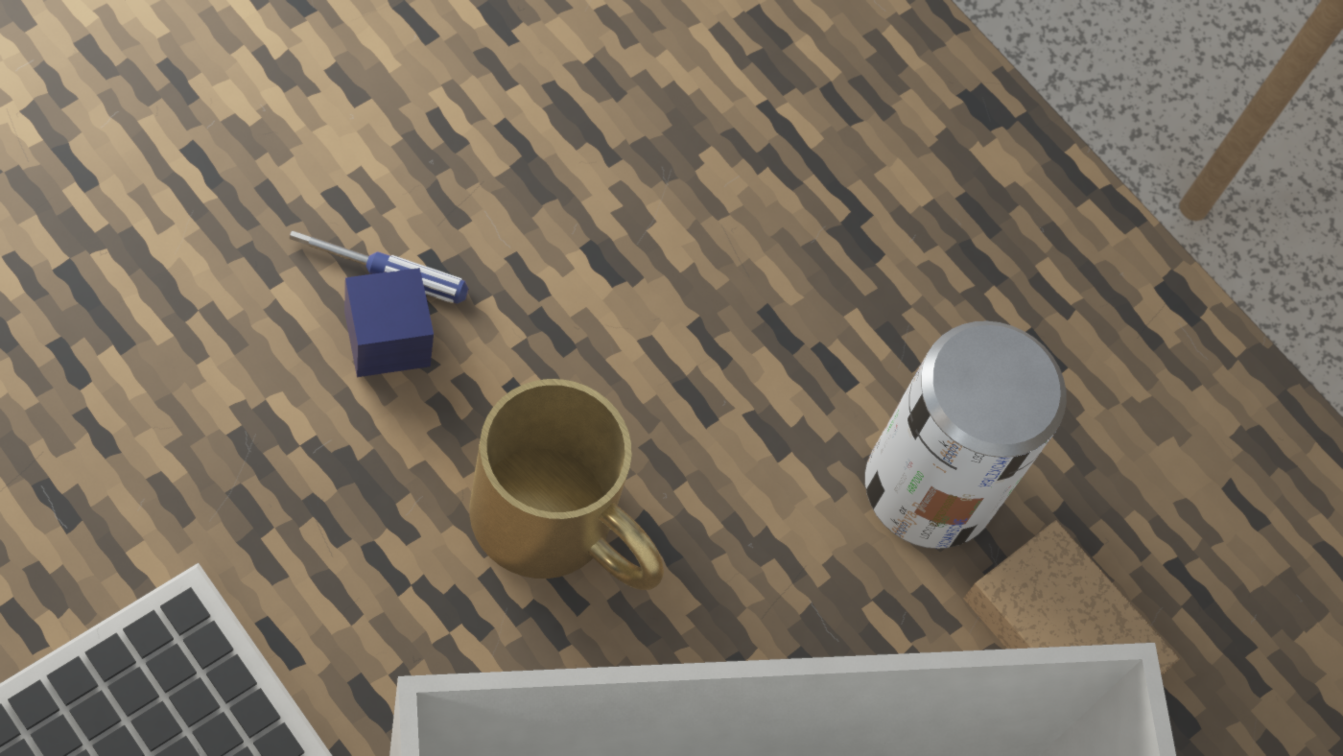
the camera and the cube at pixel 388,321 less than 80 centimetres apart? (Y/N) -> N
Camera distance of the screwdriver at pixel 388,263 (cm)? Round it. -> Approximately 109 centimetres
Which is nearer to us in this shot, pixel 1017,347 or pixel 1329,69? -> Pixel 1017,347
